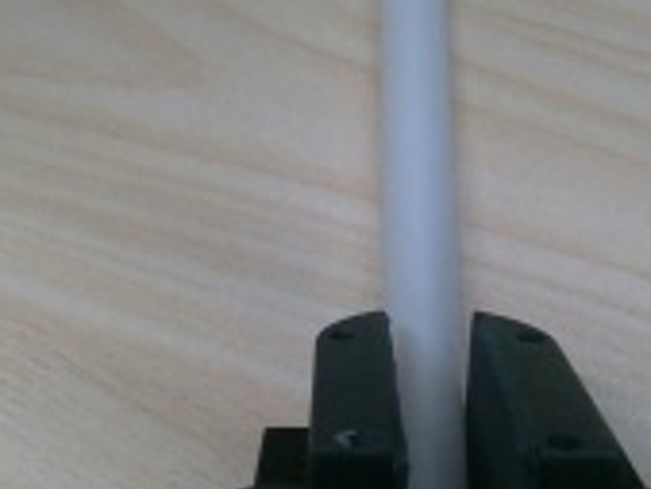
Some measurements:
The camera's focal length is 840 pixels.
[request] Distance of point column 44, row 329 from the lens?
A) 3.5 in
B) 5.0 in
[reply] B
[request] Distance of the white rod at column 417, row 105 from the lens?
A) 2.9 in
B) 10.2 in
C) 1.6 in
D) 5.5 in
[reply] D
[request] Distance of point column 387, row 155 from the lens?
A) 10.1 in
B) 2.8 in
C) 5.4 in
[reply] C
[request] Distance of point column 194, row 148 from the lens?
A) 3.5 in
B) 5.6 in
C) 2.2 in
[reply] B
[request] Distance of point column 364, row 48 from the lens?
A) 3.6 in
B) 5.9 in
[reply] B
[request] Distance of point column 294, row 105 from the lens?
A) 5.7 in
B) 11.3 in
C) 22.4 in
[reply] A
